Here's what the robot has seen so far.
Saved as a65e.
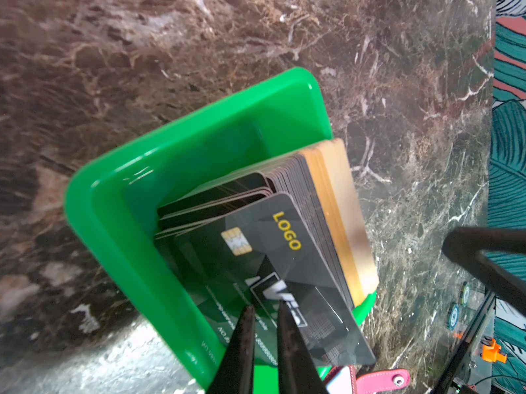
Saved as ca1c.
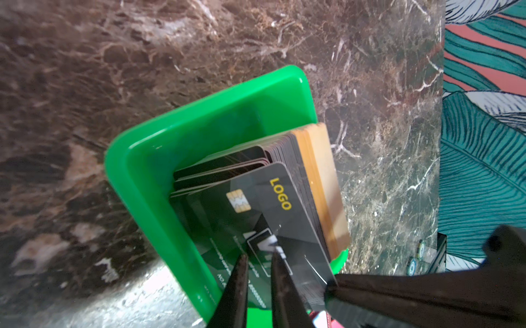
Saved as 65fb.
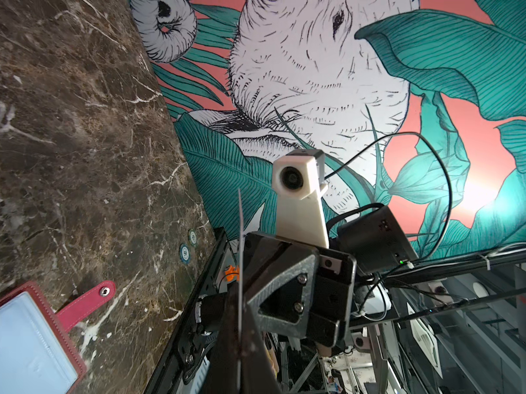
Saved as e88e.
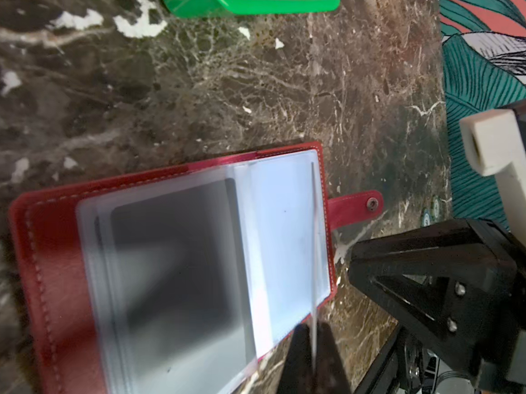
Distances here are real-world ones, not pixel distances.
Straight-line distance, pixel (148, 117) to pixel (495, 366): 7.9 inches.
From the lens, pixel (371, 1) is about 10.9 inches away.
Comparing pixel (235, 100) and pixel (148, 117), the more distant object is pixel (235, 100).
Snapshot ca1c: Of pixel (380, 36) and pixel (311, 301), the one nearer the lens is pixel (311, 301).
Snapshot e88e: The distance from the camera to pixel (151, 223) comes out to 4.8 inches.
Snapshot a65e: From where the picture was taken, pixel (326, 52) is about 6.0 inches away.
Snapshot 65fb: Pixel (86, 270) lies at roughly 9.4 inches from the camera.
